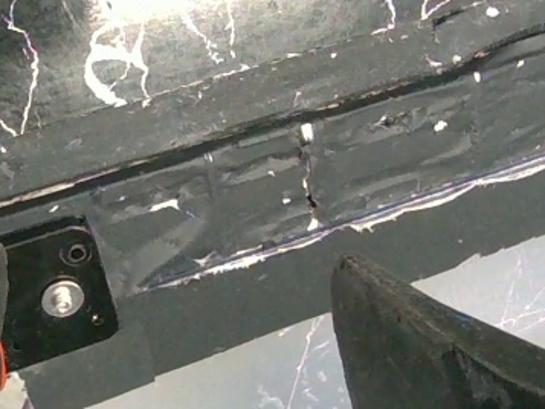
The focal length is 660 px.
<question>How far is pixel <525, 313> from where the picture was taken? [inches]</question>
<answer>18.1</answer>
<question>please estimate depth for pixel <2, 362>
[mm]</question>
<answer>308</answer>
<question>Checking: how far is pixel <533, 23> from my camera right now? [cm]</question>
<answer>35.7</answer>
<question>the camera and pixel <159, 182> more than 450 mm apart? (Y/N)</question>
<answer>N.</answer>
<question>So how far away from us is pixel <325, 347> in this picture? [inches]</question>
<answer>15.8</answer>
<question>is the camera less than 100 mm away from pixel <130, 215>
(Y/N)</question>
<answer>N.</answer>
